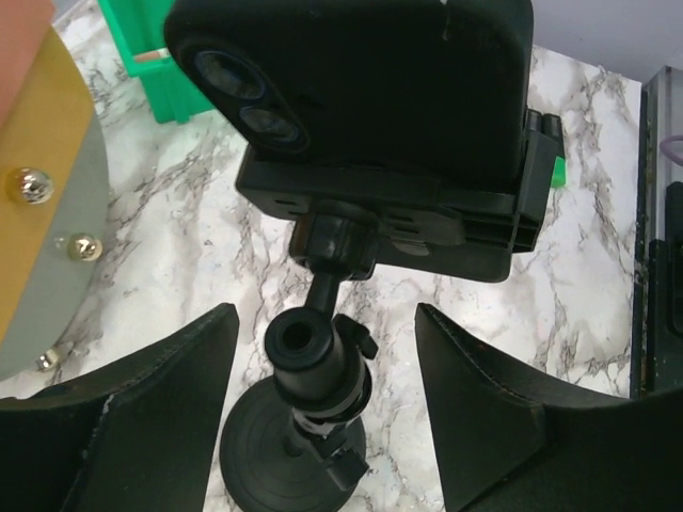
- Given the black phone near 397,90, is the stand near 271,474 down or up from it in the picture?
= down
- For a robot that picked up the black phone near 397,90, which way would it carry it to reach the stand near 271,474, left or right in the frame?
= left
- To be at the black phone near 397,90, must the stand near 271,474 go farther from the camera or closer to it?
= closer
